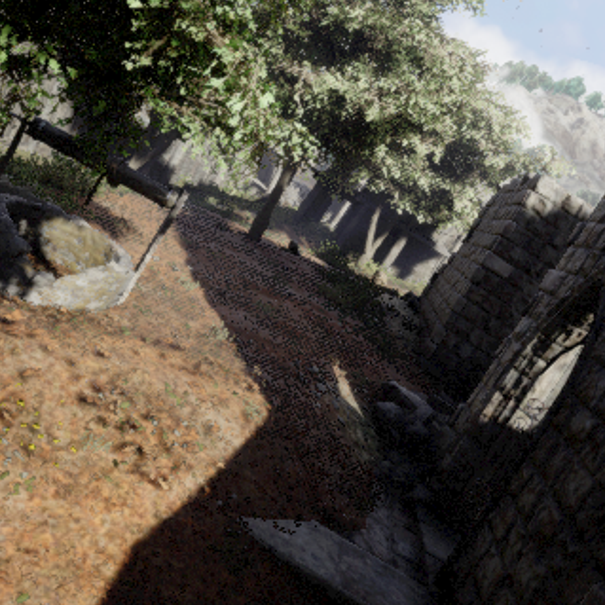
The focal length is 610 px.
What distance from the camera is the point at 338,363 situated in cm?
1129

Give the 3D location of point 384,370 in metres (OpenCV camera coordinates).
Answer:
(1.72, 1.39, 12.68)

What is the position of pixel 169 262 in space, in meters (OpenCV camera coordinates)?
(-2.46, -0.78, 11.57)

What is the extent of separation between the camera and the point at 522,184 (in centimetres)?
1459

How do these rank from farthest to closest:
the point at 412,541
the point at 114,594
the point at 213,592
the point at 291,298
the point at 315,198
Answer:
1. the point at 315,198
2. the point at 291,298
3. the point at 412,541
4. the point at 213,592
5. the point at 114,594

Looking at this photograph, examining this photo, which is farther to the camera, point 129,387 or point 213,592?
point 129,387

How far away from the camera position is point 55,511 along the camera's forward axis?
16.9 ft

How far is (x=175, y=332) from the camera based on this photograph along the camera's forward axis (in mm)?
8518

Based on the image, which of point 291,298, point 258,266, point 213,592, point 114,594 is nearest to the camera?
point 114,594

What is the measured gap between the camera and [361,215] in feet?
91.9

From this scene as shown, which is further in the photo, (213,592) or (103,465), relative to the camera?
(103,465)

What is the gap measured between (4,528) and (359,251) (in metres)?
26.5

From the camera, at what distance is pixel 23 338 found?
249 inches

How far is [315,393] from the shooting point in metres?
9.14

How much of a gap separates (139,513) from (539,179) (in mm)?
11390

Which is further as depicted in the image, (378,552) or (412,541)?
(412,541)

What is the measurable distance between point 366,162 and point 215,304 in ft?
41.7

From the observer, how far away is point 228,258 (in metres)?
13.3

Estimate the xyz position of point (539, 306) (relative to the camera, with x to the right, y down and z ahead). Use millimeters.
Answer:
(3512, 43, 8752)

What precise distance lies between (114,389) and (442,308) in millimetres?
10563

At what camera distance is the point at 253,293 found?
12.1 m

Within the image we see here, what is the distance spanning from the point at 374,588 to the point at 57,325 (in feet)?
14.7

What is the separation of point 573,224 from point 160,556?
1168 centimetres
